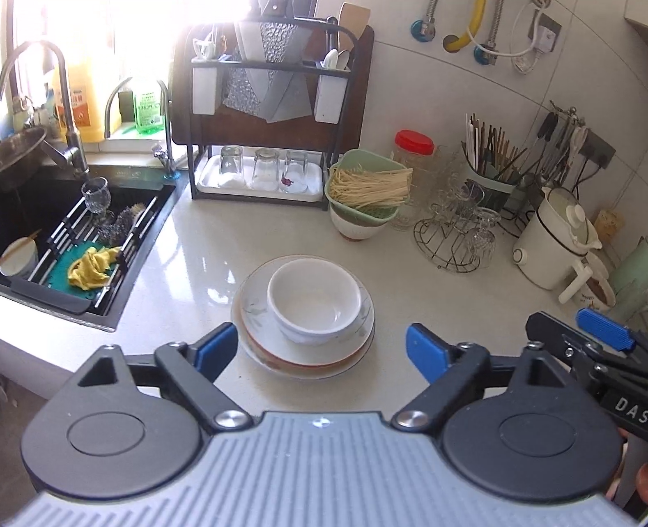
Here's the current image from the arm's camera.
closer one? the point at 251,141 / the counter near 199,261 counter near 199,261
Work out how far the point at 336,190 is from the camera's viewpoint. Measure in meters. 0.546
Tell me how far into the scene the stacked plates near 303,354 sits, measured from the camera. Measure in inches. 14.6
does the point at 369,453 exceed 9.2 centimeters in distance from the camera No.
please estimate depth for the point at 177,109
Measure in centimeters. 54.3
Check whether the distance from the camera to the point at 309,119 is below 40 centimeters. No.
